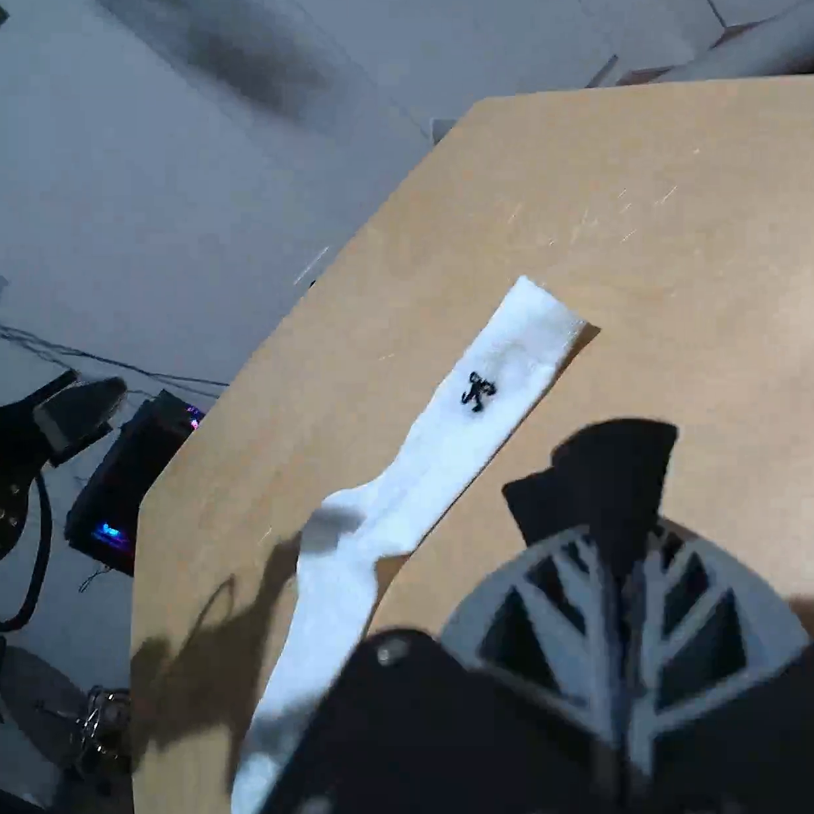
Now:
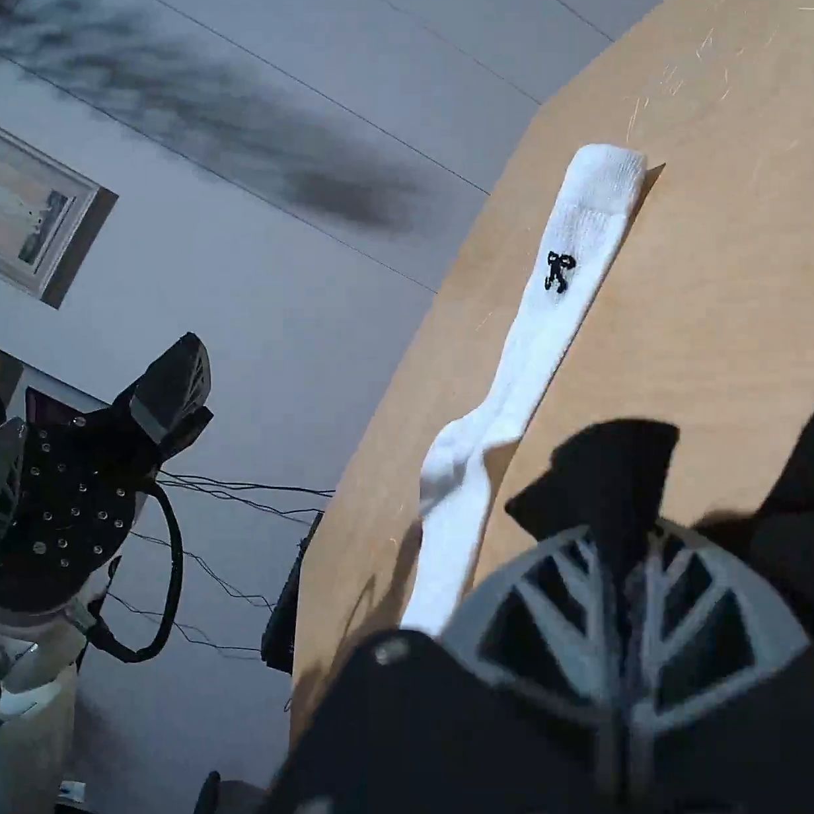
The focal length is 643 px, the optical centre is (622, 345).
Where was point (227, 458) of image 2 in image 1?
[57, 318]
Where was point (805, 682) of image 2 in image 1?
on the gripper
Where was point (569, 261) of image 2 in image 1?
[490, 388]
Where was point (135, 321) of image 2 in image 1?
out of view
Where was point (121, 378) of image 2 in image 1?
out of view
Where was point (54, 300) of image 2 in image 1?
out of view
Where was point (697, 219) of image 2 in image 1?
hidden
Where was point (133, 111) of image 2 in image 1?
out of view
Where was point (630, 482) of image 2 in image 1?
on the gripper
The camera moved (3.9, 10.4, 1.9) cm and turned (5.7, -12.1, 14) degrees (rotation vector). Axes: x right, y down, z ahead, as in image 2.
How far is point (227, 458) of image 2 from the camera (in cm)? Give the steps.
In image 1: (57, 318)
Lens distortion: too large to triangulate
Depth ≈ 195.3 cm
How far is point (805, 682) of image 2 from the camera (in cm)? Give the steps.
In image 1: it moves with the camera, so can't triangulate
Depth ≈ 6.6 cm
